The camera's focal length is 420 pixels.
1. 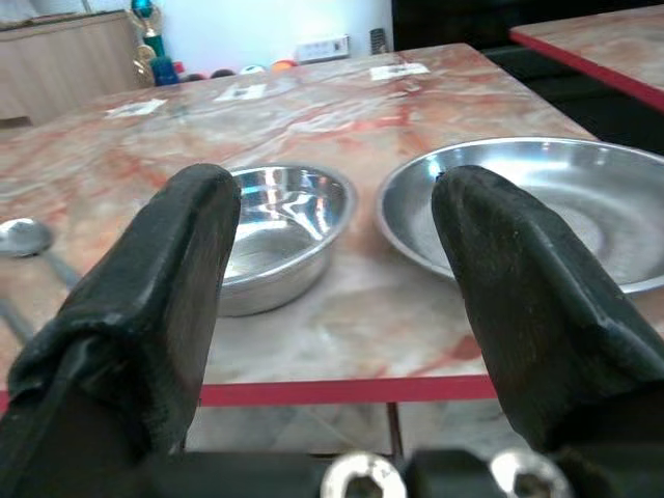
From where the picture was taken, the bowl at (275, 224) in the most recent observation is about 30cm away.
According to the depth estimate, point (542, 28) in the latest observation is 83cm from the camera.
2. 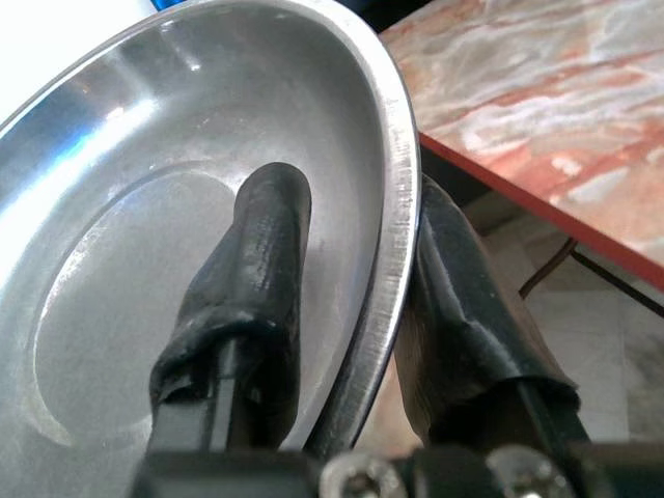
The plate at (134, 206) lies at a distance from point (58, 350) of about 6cm.
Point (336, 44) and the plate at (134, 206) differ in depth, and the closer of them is point (336, 44).
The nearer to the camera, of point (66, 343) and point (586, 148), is point (66, 343).
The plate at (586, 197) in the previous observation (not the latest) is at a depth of 30cm.
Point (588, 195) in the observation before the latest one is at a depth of 30cm.
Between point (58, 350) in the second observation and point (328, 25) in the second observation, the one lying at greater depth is point (58, 350) in the second observation.
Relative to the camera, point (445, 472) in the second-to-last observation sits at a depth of 5cm.
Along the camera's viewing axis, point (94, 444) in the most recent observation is 12cm out.
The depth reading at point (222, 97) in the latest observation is 16cm.
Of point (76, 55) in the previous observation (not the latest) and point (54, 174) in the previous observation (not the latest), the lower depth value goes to point (54, 174) in the previous observation (not the latest).
